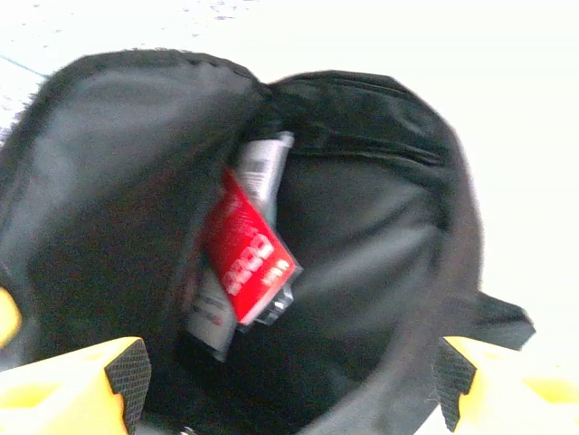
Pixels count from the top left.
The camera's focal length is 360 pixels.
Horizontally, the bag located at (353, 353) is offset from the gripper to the right.
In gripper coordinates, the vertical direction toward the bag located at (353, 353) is down.
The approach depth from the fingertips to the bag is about 14.5 centimeters.
